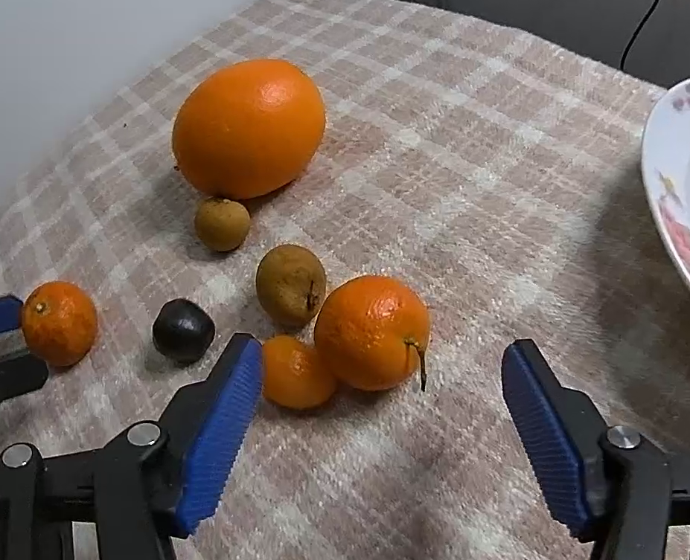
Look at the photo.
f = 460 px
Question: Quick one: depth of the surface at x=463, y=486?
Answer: about 13 cm

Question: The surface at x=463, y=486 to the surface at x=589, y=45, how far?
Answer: about 40 cm

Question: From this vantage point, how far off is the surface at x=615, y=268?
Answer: about 15 cm

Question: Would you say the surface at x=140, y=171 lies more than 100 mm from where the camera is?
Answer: yes

